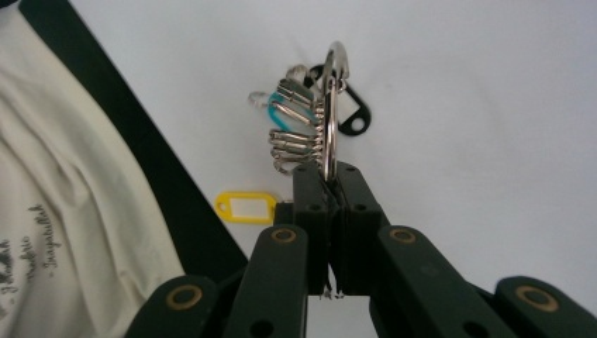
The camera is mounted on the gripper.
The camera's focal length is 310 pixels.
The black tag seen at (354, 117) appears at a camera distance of 18.0cm.
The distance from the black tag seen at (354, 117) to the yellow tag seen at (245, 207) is 9.4cm.
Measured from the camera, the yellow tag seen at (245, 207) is 21.1cm away.
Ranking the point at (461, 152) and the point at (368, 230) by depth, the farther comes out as the point at (461, 152).
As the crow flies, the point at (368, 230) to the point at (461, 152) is 11.8cm.
